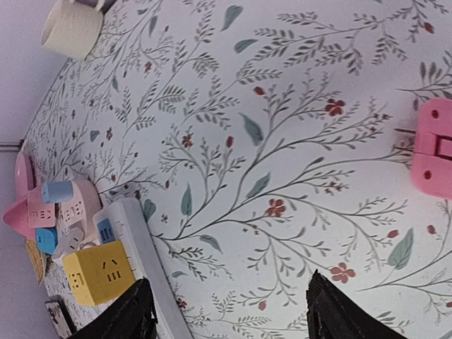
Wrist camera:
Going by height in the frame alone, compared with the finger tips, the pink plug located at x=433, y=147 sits higher.
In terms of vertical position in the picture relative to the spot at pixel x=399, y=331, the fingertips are further up.
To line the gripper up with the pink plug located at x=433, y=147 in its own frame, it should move 13 cm to the right and 5 cm up.
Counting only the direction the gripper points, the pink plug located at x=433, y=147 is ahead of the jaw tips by 5 cm.
